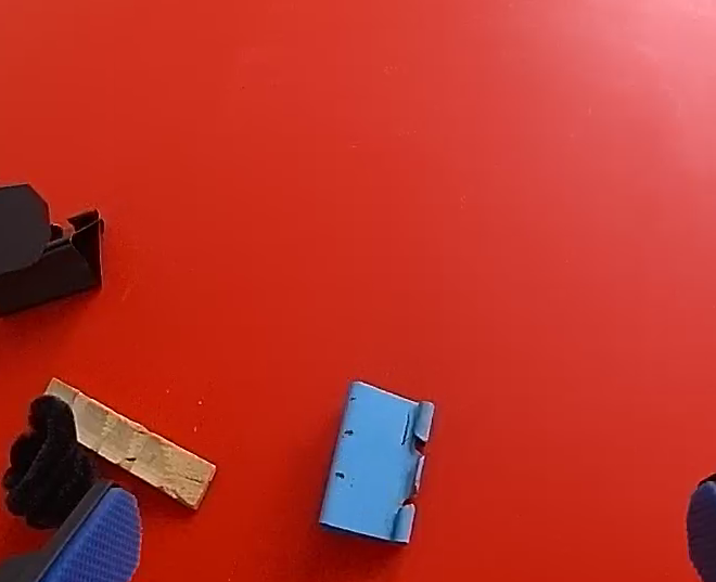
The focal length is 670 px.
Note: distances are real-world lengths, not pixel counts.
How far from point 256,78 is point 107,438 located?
0.124 meters

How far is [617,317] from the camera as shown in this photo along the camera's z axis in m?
0.152

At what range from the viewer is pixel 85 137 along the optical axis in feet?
0.721

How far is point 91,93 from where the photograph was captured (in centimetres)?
23.1

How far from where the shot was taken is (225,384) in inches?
6.51

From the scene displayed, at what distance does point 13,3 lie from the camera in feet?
0.933

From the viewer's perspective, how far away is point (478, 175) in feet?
0.587

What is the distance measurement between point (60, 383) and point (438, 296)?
105 millimetres

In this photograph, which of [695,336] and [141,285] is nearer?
[695,336]

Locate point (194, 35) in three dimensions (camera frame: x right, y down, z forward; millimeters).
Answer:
(-62, -95, 233)

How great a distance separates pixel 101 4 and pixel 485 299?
217mm

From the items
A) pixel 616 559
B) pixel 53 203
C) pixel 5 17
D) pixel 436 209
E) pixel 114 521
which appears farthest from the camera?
pixel 5 17

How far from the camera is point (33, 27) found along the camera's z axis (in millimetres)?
267

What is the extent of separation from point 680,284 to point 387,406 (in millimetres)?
79

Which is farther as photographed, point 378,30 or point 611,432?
point 378,30

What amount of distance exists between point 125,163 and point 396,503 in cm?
14.1

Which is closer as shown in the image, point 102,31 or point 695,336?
point 695,336

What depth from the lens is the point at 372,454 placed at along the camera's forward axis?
139 mm

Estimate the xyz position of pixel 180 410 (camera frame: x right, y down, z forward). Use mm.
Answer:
(-45, 30, 165)

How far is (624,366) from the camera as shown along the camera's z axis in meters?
0.147

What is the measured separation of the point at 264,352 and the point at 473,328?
5.2 cm

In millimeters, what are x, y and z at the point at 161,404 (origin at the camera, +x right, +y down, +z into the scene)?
(-51, 29, 166)

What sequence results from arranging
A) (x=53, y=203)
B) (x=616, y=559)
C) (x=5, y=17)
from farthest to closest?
(x=5, y=17), (x=53, y=203), (x=616, y=559)
